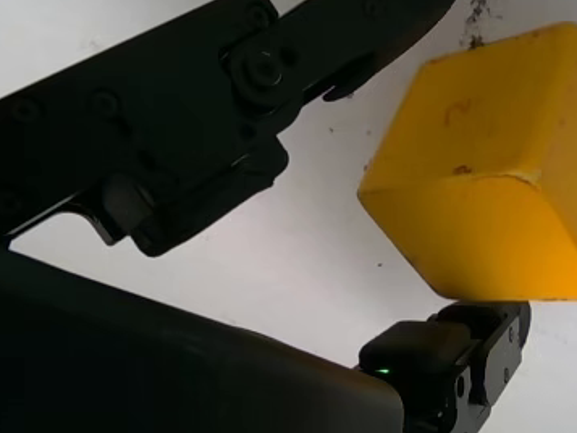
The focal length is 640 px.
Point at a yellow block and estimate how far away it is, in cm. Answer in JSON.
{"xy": [505, 163], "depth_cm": 12.8}
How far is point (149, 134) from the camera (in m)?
0.083
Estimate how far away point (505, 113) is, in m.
0.139
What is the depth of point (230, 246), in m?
0.332
